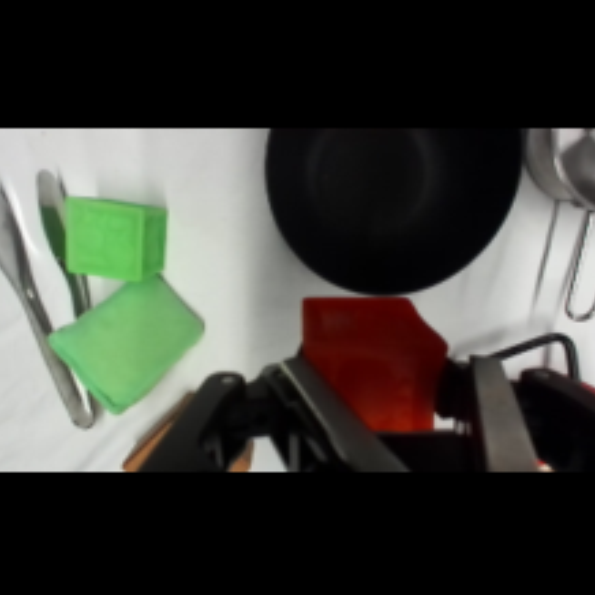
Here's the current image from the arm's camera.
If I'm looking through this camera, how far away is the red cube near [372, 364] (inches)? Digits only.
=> 4.8
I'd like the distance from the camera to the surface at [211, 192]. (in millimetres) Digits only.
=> 291
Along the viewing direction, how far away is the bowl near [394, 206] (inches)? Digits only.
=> 11.6
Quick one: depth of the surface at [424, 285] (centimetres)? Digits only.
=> 25.2
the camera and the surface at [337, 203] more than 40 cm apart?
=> No.
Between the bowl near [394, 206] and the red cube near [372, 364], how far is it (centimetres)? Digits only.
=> 21.0
